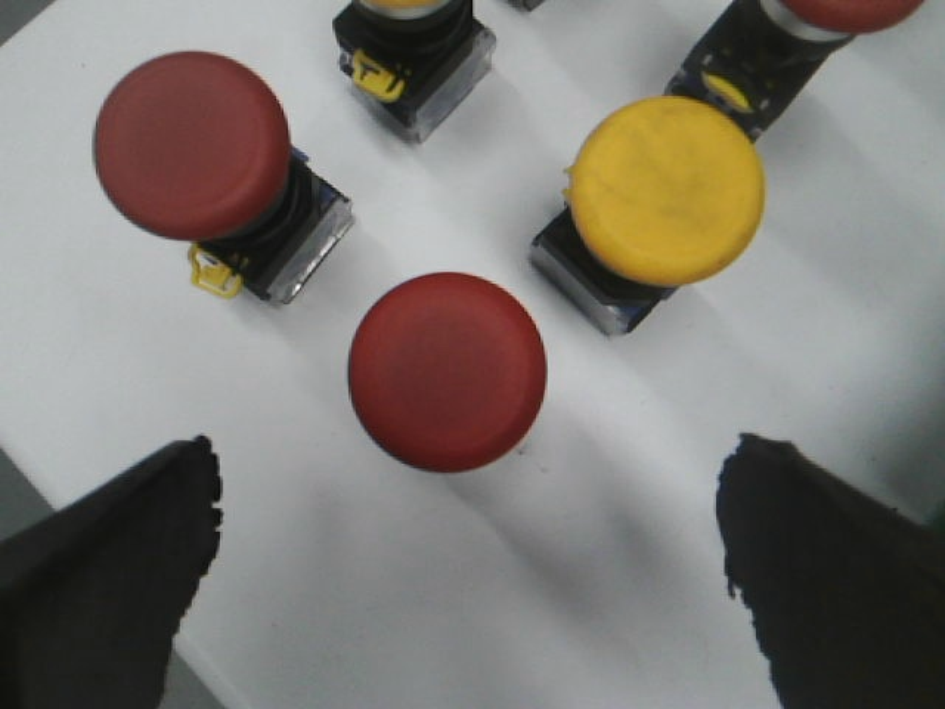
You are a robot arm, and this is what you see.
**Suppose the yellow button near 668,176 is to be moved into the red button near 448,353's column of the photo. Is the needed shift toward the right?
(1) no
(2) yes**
1

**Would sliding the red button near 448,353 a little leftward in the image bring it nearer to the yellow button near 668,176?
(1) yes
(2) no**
2

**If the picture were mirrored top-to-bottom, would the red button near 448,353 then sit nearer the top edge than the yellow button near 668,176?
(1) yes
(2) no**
1

